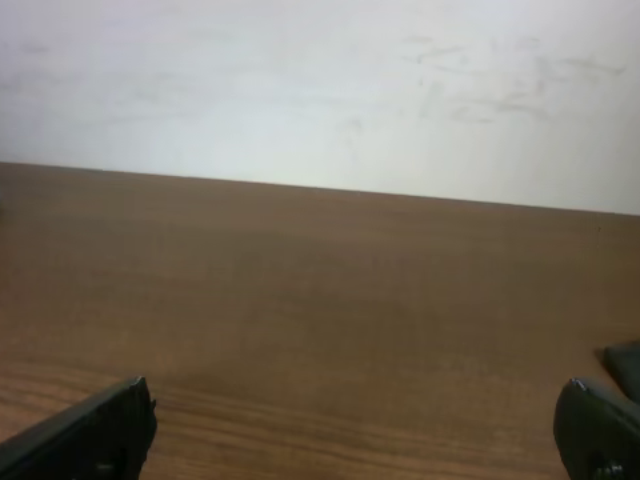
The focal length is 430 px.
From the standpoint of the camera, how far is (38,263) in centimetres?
47.0

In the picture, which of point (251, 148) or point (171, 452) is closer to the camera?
point (171, 452)

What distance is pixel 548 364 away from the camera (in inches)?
13.00

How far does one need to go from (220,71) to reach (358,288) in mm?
363

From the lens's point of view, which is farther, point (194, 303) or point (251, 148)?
point (251, 148)

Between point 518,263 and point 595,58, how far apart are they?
10.64 inches

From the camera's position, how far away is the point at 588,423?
7.9 centimetres

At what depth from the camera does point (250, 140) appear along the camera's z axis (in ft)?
2.064

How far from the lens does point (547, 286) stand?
423 mm

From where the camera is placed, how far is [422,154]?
1.929ft

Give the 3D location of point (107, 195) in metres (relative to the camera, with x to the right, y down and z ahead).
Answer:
(-0.294, -0.062, 0.624)

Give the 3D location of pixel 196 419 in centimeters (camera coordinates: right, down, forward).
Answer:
(-8.2, 12.0, 29.6)

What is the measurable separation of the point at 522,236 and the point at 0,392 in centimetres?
52.2

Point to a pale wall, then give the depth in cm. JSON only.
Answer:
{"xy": [332, 80], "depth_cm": 56.6}

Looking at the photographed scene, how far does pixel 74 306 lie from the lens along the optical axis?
15.97 inches

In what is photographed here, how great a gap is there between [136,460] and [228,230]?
45.0cm

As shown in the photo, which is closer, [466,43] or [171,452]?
[171,452]

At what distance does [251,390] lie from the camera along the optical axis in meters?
0.316
